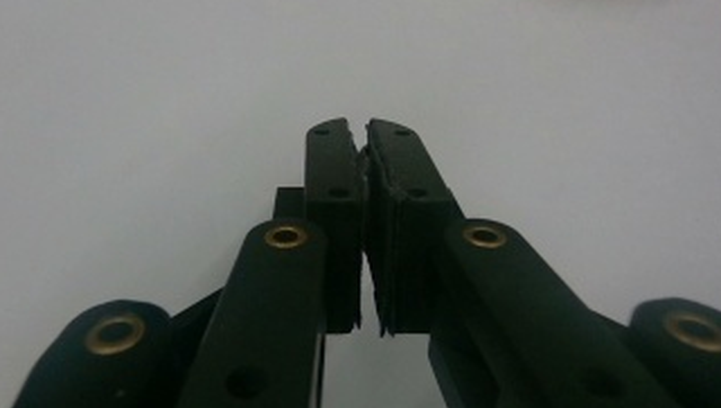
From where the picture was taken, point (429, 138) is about 152mm away.
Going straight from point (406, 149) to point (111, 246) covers 86mm.
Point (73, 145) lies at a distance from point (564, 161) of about 150mm.
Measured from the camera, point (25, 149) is 144mm away.
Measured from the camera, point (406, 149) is 98mm away.
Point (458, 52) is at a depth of 171mm.
